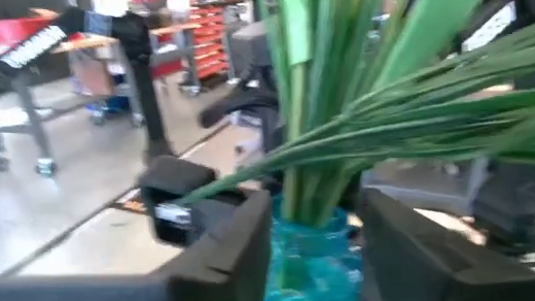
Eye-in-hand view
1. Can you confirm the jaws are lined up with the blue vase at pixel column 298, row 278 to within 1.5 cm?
no
